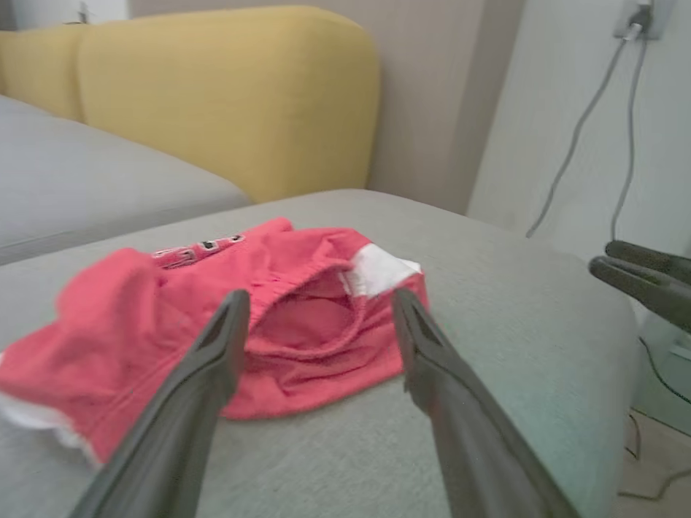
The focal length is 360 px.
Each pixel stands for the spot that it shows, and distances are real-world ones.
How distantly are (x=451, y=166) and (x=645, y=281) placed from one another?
76.1cm

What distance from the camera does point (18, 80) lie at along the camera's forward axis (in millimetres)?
1684

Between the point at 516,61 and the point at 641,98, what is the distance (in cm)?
29.1

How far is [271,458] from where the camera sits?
0.175 metres

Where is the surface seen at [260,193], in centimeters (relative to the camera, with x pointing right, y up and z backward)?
(-18.6, 14.2, -77.2)

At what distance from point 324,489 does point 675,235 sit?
1.030 m

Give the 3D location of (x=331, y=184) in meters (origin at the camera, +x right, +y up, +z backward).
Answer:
(-0.032, 0.171, -0.825)

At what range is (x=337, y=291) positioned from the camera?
252 mm

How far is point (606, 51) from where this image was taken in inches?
32.67

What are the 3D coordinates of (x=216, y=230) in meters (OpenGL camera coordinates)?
(-0.150, 0.033, -0.406)

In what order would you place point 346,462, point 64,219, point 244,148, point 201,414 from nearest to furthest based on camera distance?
point 201,414
point 346,462
point 64,219
point 244,148

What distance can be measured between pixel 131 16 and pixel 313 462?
76.19 inches

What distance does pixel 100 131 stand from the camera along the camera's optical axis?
100.3cm

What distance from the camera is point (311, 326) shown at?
0.779 ft

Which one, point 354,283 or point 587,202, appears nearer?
point 354,283

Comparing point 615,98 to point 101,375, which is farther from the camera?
point 615,98

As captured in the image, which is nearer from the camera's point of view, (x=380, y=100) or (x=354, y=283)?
(x=354, y=283)

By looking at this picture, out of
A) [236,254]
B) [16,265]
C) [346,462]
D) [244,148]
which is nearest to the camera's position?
[346,462]

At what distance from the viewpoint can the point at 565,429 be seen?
0.244m

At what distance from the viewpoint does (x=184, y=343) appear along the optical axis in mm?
168

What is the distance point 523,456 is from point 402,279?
0.192 metres

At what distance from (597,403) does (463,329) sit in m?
0.110

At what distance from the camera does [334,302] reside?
254 millimetres
